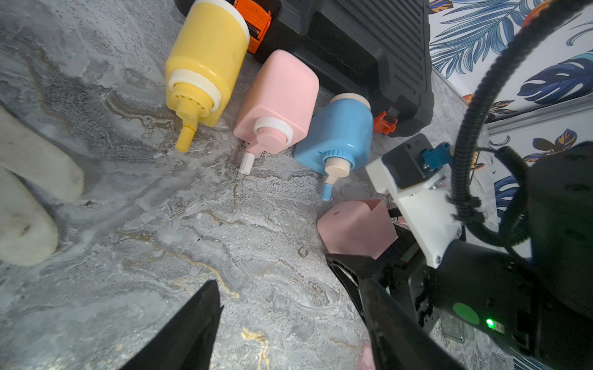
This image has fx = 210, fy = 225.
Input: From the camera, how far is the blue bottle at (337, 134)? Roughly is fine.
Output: 0.21 m
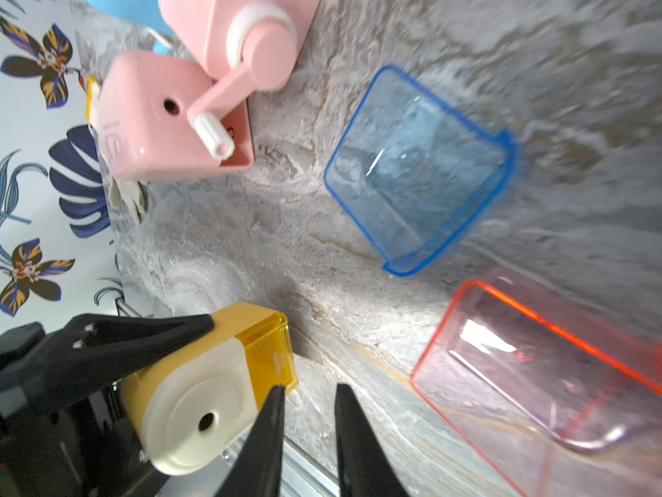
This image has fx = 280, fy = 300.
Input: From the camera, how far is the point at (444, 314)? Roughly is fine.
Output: 0.13 m
